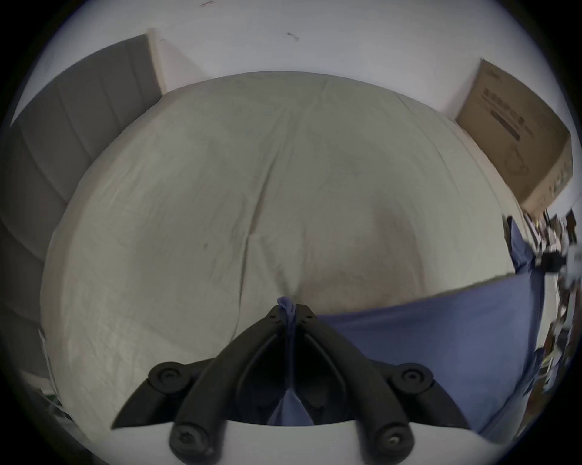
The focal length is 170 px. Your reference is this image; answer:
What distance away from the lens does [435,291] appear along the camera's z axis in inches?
4.62

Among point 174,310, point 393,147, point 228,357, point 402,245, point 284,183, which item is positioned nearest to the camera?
point 228,357

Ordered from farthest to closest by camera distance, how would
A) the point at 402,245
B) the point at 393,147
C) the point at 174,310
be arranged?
the point at 393,147, the point at 402,245, the point at 174,310

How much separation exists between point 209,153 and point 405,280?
256 millimetres

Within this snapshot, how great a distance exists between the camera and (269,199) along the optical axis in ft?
0.51

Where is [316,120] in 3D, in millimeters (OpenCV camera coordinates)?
(41, -183, 239)

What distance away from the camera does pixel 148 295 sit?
10.8cm

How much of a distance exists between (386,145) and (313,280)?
9.32 inches

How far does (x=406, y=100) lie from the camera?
44.8cm

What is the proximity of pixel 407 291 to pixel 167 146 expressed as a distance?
360mm

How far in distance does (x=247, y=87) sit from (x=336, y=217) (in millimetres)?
453

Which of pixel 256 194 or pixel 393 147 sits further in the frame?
pixel 393 147

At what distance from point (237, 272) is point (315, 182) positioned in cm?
11.4

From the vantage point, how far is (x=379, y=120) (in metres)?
0.27

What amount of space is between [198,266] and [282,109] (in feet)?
0.95

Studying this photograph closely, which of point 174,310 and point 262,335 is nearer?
point 262,335

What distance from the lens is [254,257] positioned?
0.425ft

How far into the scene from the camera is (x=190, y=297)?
0.367 feet

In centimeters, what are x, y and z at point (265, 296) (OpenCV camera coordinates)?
(-1.8, 4.5, 11.6)

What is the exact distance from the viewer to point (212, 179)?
0.549ft

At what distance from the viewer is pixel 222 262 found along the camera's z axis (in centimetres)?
12.7

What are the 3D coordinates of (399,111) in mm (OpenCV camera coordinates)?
(303, -341, 338)

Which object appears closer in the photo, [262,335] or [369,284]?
[262,335]
